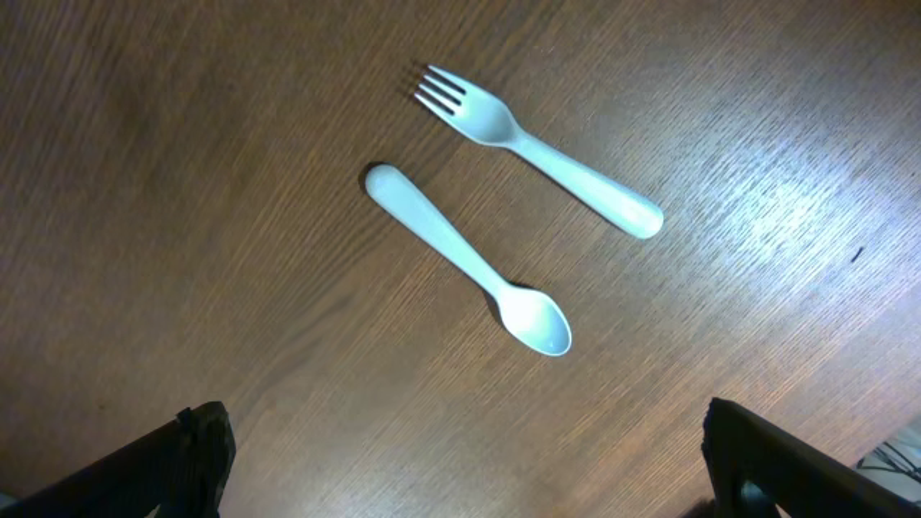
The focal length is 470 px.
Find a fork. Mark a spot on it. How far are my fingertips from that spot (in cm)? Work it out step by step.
Where the fingertips would meet: at (455, 428), depth ≈ 9.5 cm
Fork: at (475, 112), depth ≈ 25.1 cm
Forward = object depth - fingertip depth = 25.1 - 9.5 = 15.6 cm
Right of the fingertips ≈ 1.1 cm
Down from the fingertips ≈ -11.3 cm
Straight-line distance = √(forward² + right² + down²) = √(15.6² + 1.1² + (-11.3)²) = 19.3 cm
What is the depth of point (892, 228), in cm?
28.4
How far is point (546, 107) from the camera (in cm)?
25.6
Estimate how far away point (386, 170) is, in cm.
26.1
